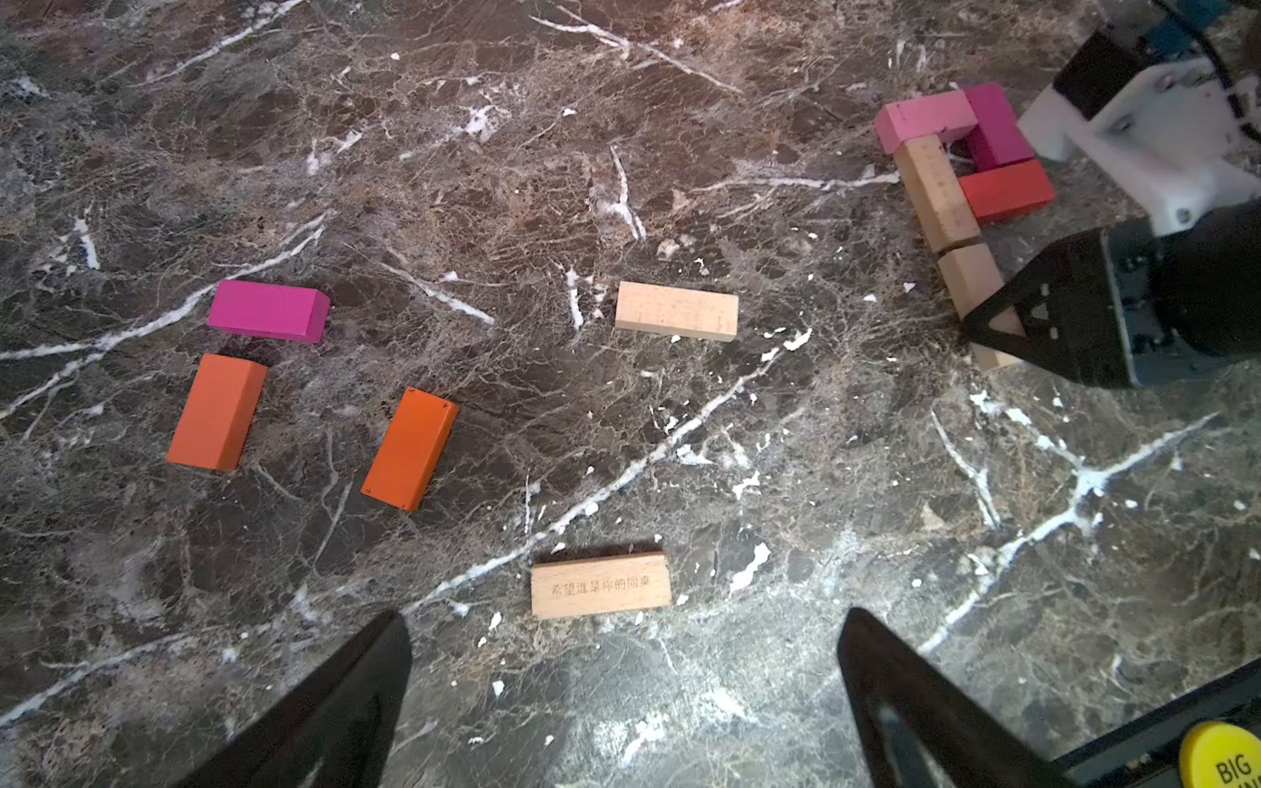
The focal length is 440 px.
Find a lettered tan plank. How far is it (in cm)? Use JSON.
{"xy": [599, 584], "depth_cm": 23.8}
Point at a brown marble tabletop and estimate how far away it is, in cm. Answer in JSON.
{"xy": [751, 477], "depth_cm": 26.6}
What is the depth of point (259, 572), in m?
0.25
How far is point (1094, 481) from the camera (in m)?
0.27
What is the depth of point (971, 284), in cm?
28.1
